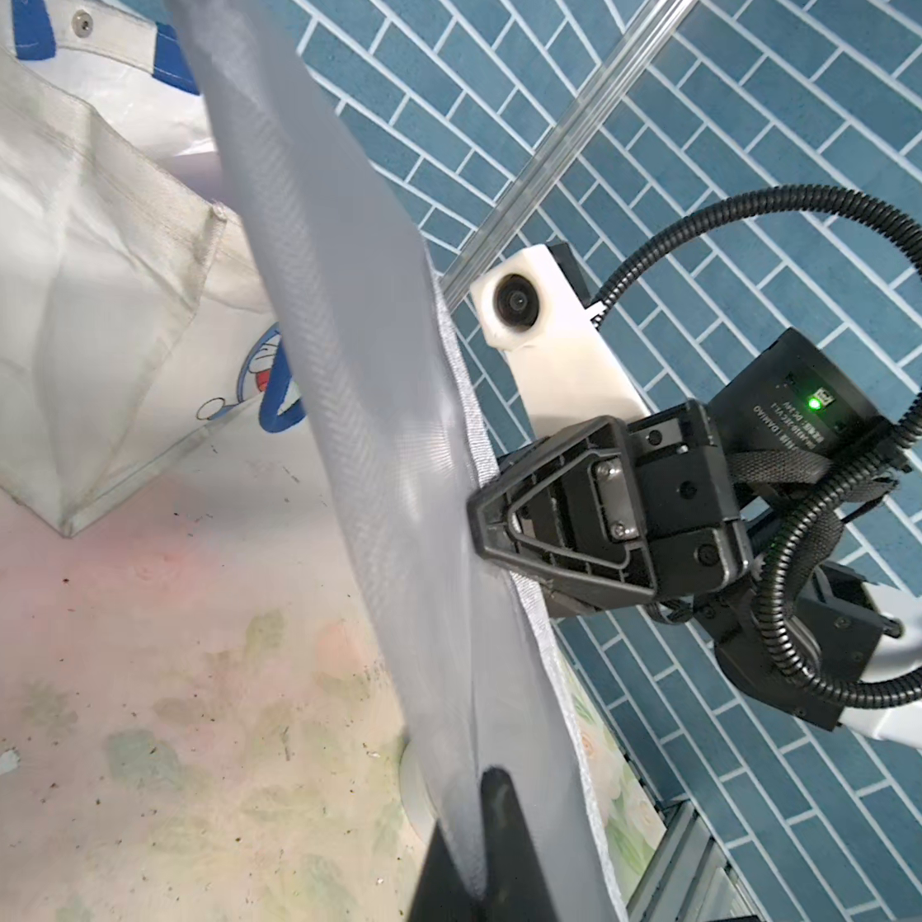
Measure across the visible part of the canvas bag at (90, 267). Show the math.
Real span ≈ 33.2 cm
Edges: (60, 531), (120, 11)
Span in the image = √((120 - 60)² + (531 - 11)²) = 523 px
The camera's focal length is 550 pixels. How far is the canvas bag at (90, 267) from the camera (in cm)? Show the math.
Depth = focal length × real span / span in the image = 550 × 33.2 / 523 = 34.9 cm
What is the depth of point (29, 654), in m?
0.32
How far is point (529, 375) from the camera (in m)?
0.23
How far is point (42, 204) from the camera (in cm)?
29.2
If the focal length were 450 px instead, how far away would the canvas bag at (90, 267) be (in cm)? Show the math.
Depth = focal length × real span / span in the image = 450 × 33.2 / 523 = 28.6 cm
